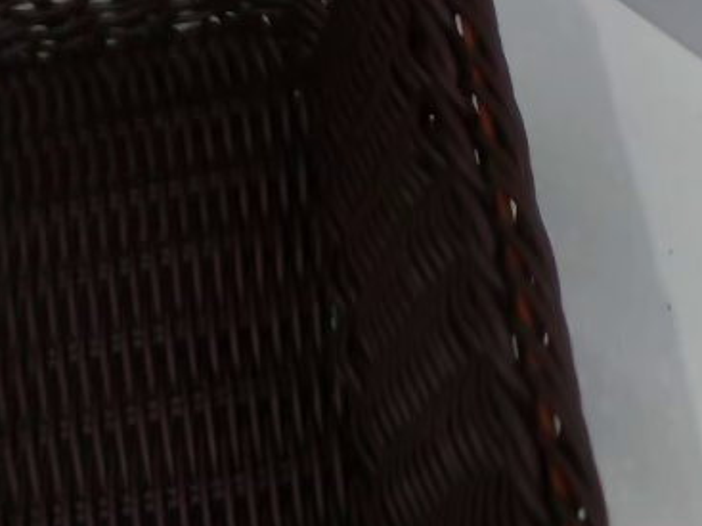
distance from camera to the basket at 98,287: 382 millimeters
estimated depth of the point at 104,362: 372 millimeters
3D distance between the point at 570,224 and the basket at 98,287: 156 millimeters
